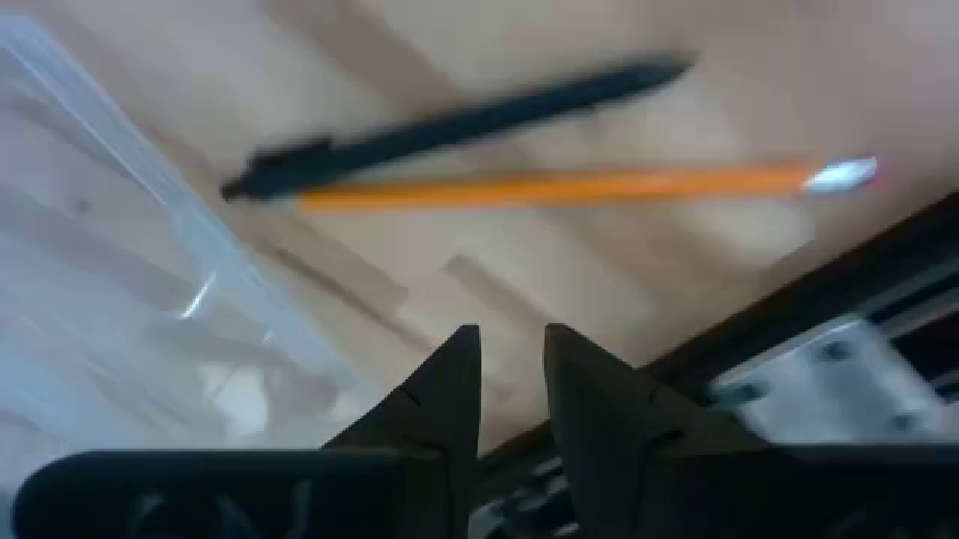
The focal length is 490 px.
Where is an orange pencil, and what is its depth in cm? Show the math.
Pixel: (555, 189)
Opposite edges: (297, 199), (873, 175)
Size in pixels = √((873 - 297)² + (199 - 175)²) = 576 px
True size ≈ 18.3 cm
Depth = focal length · true size / size in pixels = 490 · 18.3 / 576 = 15.6 cm
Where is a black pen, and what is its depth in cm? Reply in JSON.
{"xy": [448, 123], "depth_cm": 14.3}
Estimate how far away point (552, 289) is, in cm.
18.3
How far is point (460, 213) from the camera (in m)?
0.164
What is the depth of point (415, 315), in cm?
19.6
